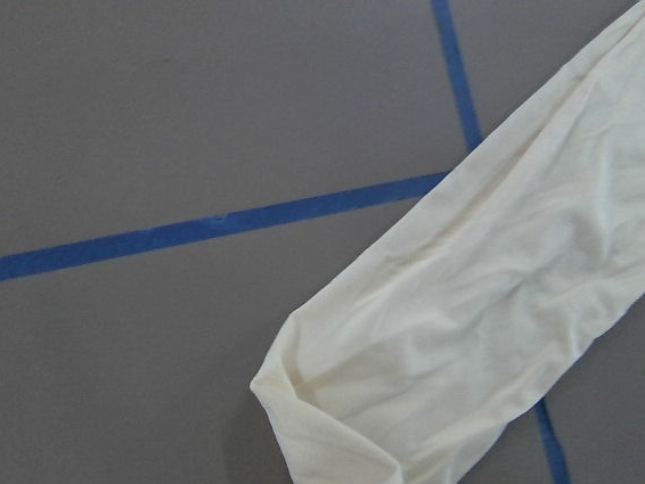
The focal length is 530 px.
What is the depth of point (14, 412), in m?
0.212
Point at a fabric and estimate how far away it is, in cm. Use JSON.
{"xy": [393, 378], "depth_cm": 24.5}
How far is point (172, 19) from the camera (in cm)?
24.9
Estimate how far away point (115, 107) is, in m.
0.237
